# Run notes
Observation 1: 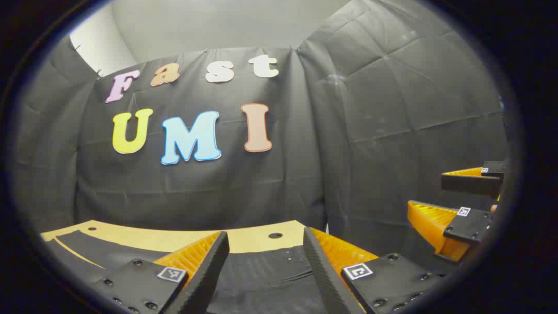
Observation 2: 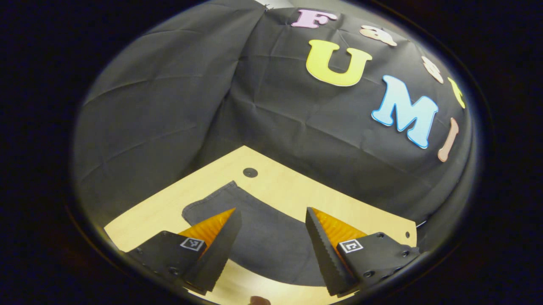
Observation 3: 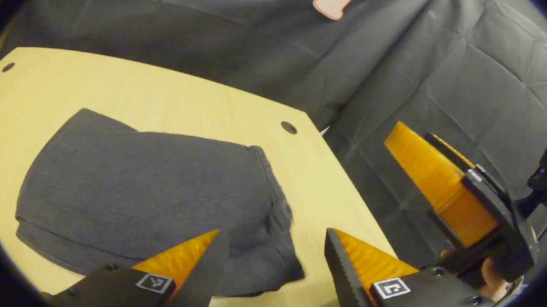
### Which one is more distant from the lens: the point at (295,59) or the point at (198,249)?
The point at (295,59).

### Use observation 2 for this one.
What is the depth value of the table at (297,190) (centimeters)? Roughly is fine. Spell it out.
Forty-eight centimetres.

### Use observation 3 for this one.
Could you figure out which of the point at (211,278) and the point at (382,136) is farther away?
The point at (382,136).

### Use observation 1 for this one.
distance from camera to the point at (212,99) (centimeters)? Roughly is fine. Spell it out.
One hundred three centimetres.

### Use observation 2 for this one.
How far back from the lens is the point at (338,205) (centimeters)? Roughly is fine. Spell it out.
Forty-five centimetres.

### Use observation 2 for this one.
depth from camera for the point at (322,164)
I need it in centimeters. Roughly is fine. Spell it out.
Sixty-eight centimetres.

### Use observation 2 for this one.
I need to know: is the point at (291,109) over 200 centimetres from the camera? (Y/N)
N.

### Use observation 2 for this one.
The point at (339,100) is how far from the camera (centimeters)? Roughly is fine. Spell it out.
Fifty-five centimetres.

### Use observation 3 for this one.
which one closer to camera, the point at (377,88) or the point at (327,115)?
The point at (377,88).

